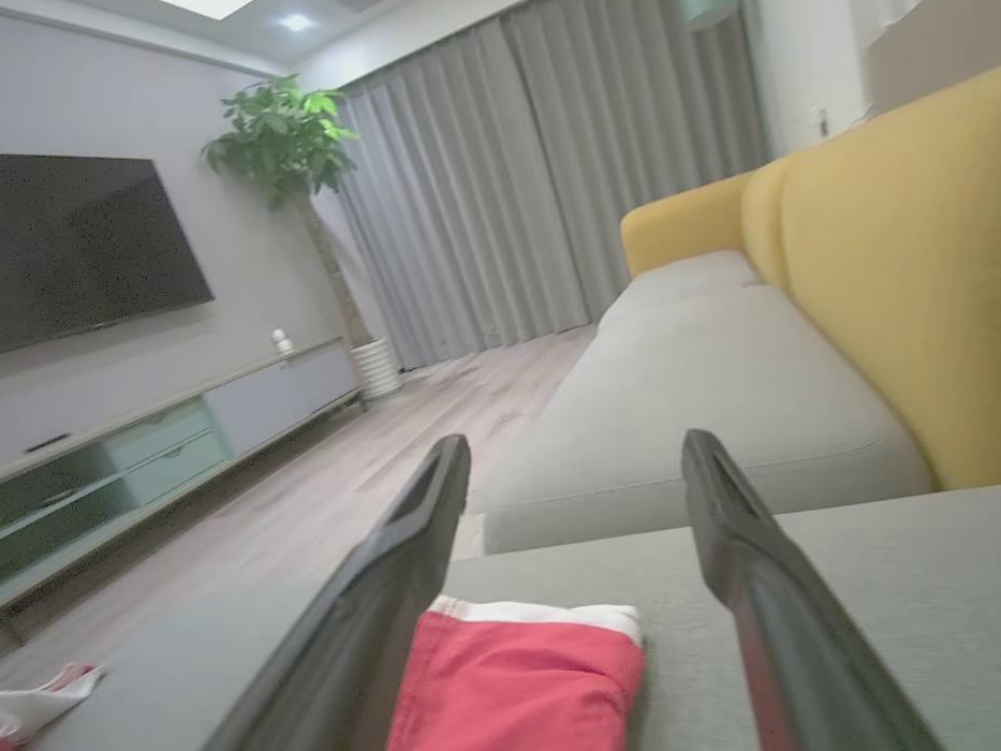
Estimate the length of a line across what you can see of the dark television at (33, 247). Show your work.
Real size ~ 74.2 cm
Opposite edges: (11, 156), (56, 337)
Apparent size = sqrt((56 - 11)**2 + (337 - 156)**2) = 187 px
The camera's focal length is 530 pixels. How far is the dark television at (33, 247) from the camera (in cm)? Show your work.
Depth = focal length * real size / apparent size = 530 * 74.2 / 187 = 210.3 cm
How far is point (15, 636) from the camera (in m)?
1.56
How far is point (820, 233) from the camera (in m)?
1.01
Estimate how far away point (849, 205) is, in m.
0.80
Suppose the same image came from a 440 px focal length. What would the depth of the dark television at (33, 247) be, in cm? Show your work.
Depth = focal length * real size / apparent size = 440 * 74.2 / 187 = 174.6 cm
